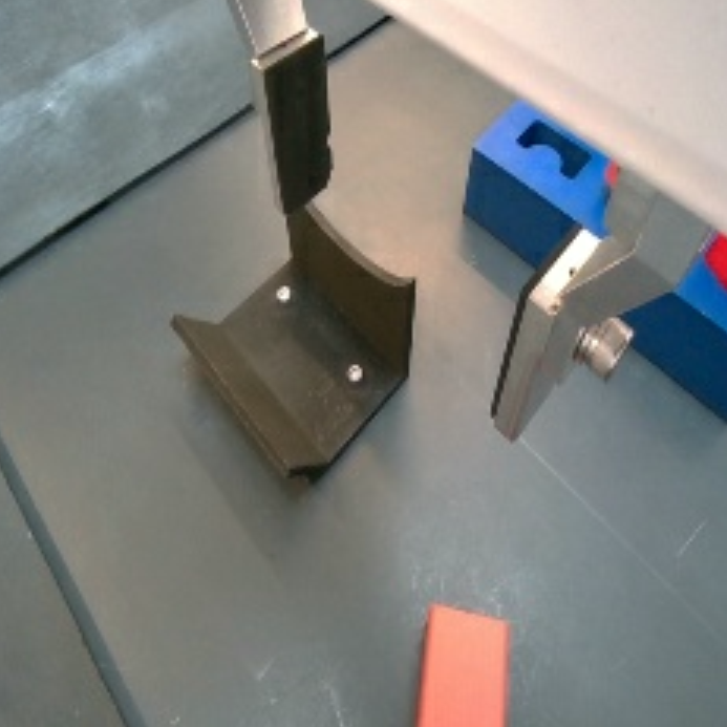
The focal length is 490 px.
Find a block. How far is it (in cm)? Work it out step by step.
Position in the image: (467, 656)
Opposite edges: (423, 692), (507, 695)
Apparent span = √((507 - 423)² + (695 - 692)²) = 84 px
Actual span ≈ 4.1 cm
Distance = focal length · actual span / apparent span = 490 · 4.1 / 84 = 23.9 cm
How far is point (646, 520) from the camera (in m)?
0.300
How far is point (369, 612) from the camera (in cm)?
27.8
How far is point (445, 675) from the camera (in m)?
0.240
